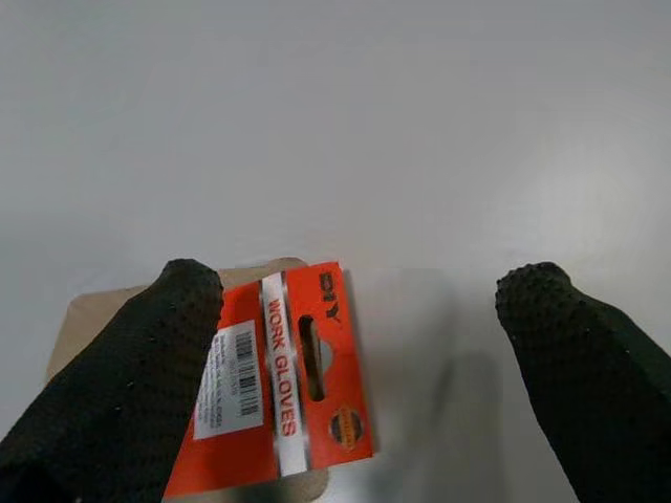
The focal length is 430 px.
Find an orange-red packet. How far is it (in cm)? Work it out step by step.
Position in the image: (259, 427)
Opposite edges: (236, 288), (271, 479)
Apparent span = sqrt((271 - 236)**2 + (479 - 288)**2) = 194 px
Real span ~ 5.2 cm
Depth = focal length * real span / apparent span = 430 * 5.2 / 194 = 11.5 cm
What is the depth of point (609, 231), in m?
0.13
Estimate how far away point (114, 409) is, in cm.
5.6
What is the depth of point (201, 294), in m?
0.08
